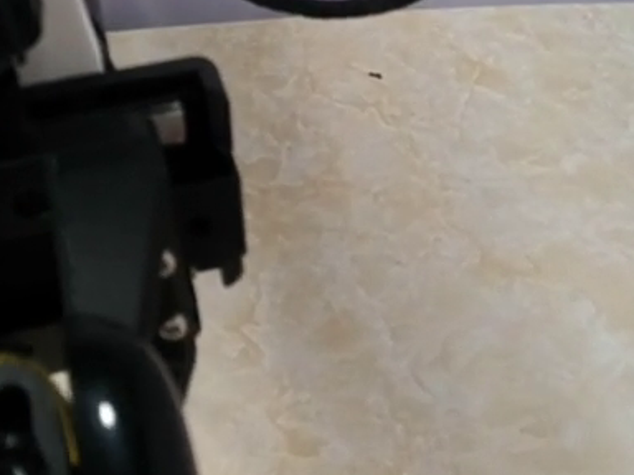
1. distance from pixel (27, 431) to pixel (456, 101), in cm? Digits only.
51.3
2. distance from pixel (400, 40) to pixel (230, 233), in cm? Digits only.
49.3
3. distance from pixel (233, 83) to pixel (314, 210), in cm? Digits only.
14.7
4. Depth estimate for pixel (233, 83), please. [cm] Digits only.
61.3
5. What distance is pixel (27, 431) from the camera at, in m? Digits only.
0.119
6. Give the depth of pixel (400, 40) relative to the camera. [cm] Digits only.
65.1
